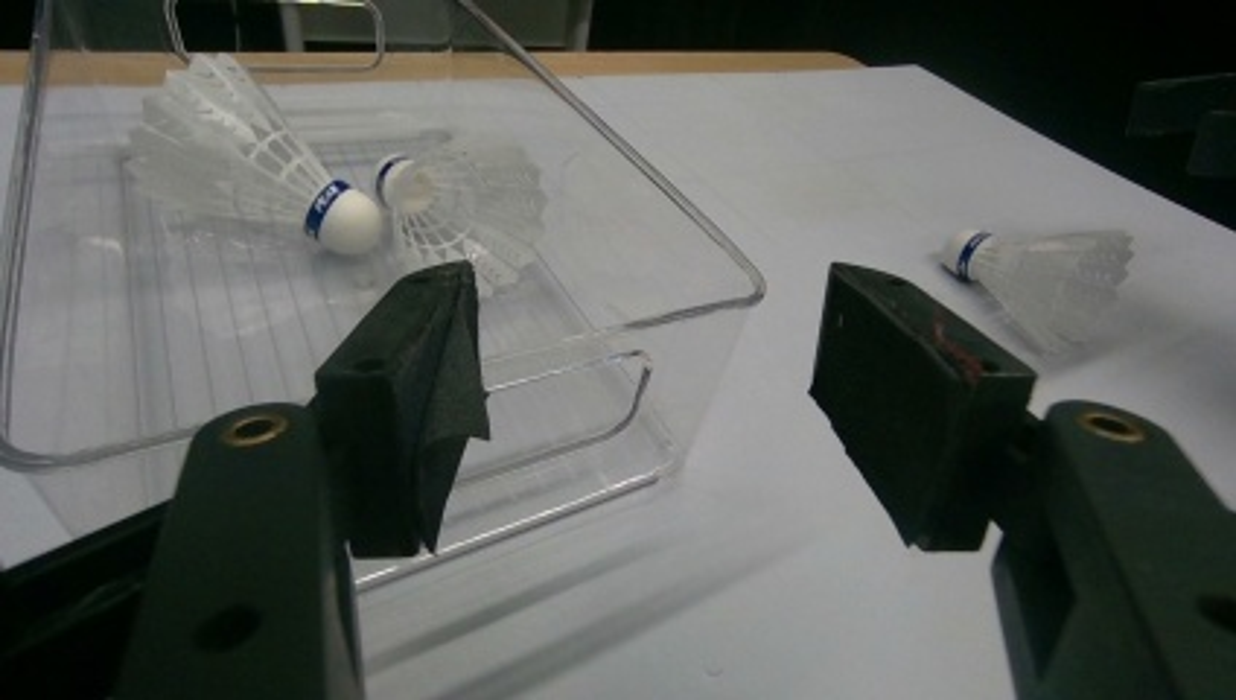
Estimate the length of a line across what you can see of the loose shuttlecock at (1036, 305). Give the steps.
Actual size ≈ 5.5 cm
Opposite edges: (1036, 234), (1036, 345)
Size in the image = 345 - 234 = 111 px
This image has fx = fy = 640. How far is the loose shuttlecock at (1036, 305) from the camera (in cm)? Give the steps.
Distance from the camera = focal length · actual size / size in the image = 640 · 5.5 / 111 = 31.7 cm
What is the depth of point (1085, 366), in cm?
31.7
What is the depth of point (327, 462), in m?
0.07
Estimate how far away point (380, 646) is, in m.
0.15
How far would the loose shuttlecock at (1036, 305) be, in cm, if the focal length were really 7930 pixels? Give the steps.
Distance from the camera = focal length · actual size / size in the image = 7930 · 5.5 / 111 = 392.9 cm
